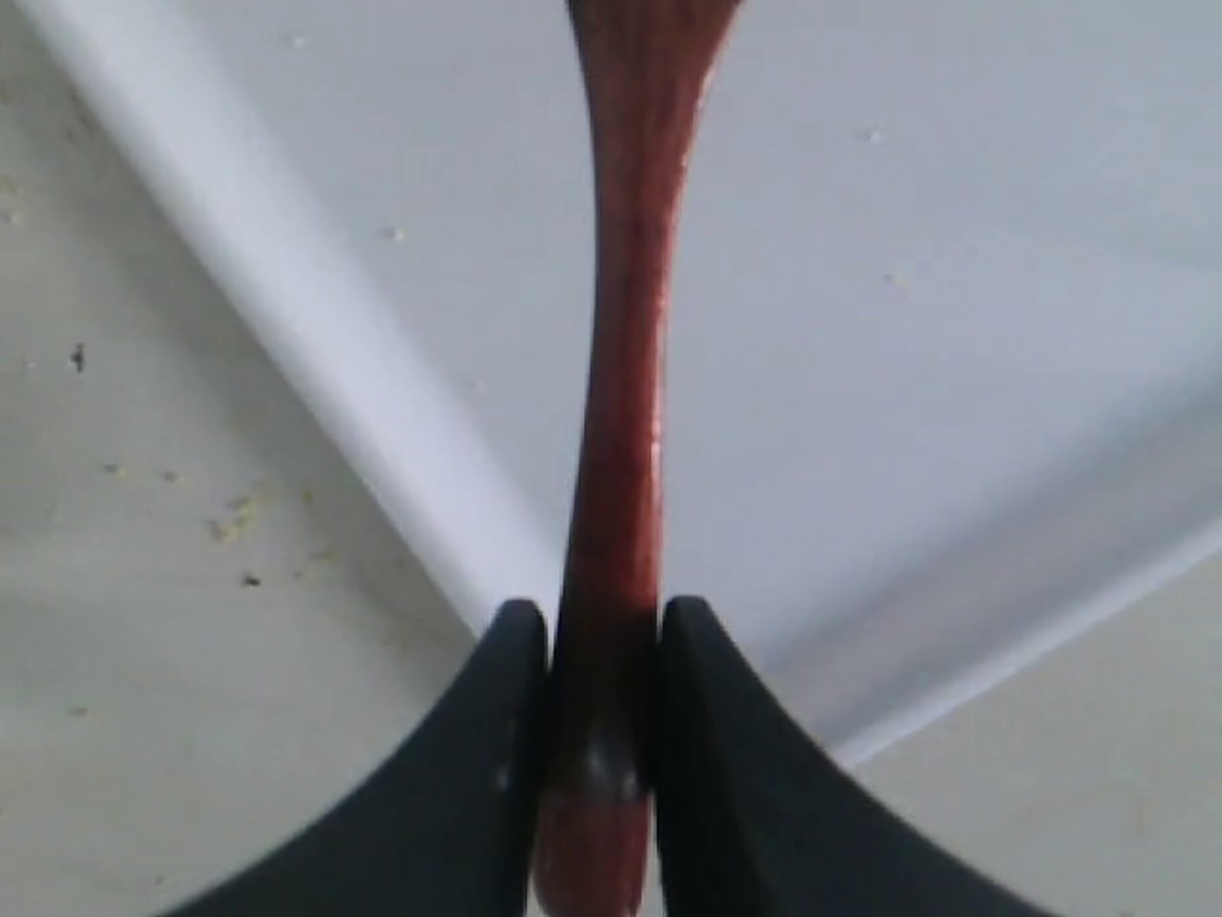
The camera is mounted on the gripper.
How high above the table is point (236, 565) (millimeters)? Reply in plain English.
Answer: It's 0 millimeters up.
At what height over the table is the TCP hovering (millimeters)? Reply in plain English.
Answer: The drop is 51 millimeters.
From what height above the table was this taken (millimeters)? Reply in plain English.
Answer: It's 163 millimeters up.
